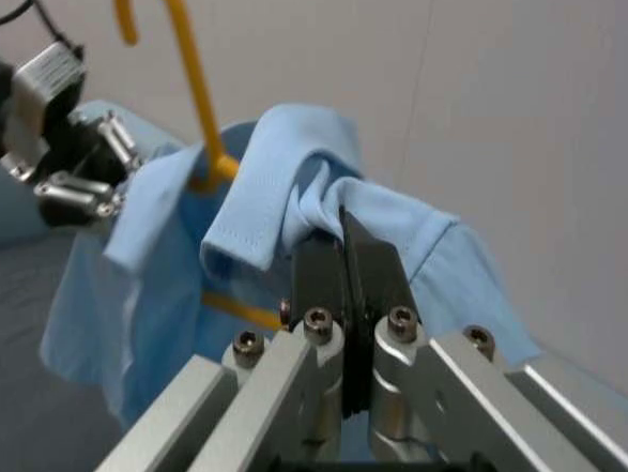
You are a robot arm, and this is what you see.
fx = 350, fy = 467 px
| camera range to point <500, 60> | 569 mm |
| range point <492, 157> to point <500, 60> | 119 mm |
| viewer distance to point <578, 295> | 565 mm |
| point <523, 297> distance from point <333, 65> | 509 mm |
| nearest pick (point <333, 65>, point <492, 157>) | Point <492, 157> |
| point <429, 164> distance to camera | 674 mm |
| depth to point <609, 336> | 549 mm |
